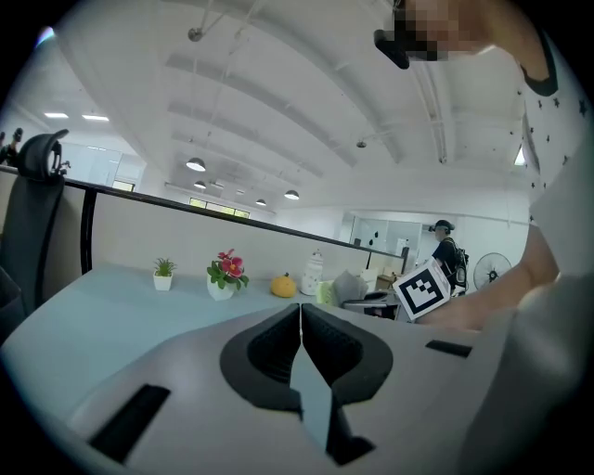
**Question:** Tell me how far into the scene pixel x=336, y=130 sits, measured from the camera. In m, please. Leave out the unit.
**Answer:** 2.873

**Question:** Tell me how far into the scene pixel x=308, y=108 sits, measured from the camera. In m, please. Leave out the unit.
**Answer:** 2.371

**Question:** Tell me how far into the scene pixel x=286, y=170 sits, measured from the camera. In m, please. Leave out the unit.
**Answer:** 5.028

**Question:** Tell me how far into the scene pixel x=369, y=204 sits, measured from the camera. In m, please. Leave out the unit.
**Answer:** 3.763

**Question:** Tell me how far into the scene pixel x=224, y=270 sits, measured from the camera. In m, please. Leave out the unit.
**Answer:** 0.327

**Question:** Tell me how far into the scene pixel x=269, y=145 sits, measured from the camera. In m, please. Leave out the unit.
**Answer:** 3.706

